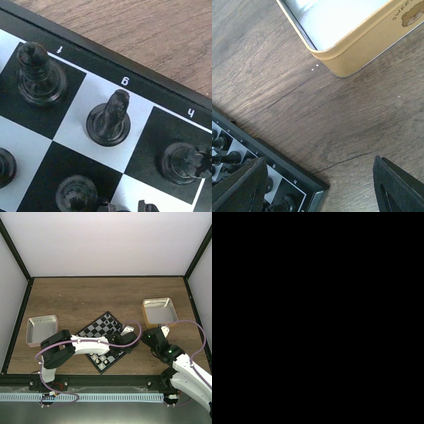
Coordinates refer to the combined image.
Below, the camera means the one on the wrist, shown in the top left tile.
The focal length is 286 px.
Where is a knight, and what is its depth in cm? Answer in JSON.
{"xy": [110, 118], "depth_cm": 9.9}
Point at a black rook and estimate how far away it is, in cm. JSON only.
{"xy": [184, 162], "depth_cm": 10.0}
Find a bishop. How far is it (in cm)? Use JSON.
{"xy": [38, 75], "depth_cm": 9.9}
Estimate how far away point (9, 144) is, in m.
0.112
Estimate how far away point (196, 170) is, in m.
0.095
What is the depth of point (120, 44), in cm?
14.4
